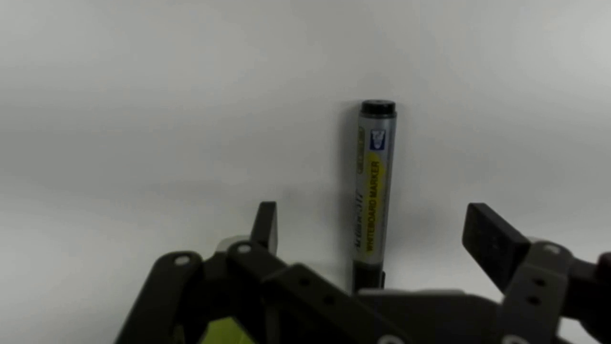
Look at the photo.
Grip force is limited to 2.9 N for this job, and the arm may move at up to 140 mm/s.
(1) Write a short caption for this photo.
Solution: A whiteboard marker on a plain pale surface, seen between black gripper fingers.
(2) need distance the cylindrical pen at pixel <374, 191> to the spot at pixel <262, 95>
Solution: 77 millimetres
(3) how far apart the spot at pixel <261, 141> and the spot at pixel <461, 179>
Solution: 116 millimetres
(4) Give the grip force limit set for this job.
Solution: 2.9 N
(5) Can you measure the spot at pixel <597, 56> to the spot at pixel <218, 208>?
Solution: 218 millimetres
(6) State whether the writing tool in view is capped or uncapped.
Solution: Capped
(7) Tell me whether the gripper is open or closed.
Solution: The gripper is open, with a wide gap between its fingers.
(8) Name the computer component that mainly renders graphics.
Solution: The GPU (graphics processing unit)
